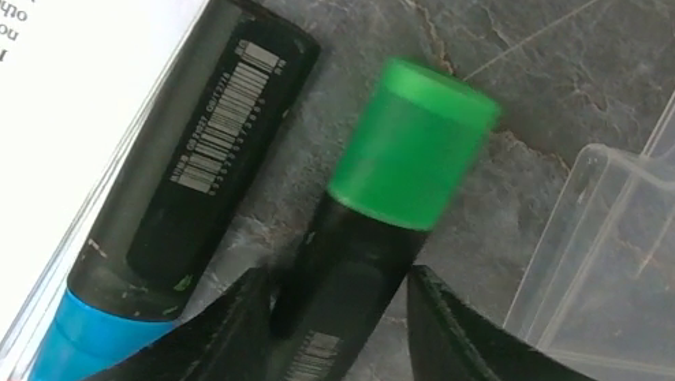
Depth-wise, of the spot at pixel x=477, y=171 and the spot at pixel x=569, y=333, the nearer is the spot at pixel x=477, y=171.
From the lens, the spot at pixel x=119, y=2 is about 11 cm away.
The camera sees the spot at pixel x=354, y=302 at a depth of 14 cm.
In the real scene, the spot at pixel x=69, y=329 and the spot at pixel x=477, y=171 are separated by 10 cm, point to point.
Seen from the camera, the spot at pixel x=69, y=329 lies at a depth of 13 cm.
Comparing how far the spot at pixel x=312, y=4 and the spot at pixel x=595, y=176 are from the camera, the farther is the spot at pixel x=595, y=176.
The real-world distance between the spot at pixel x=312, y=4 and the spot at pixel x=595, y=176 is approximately 8 cm.
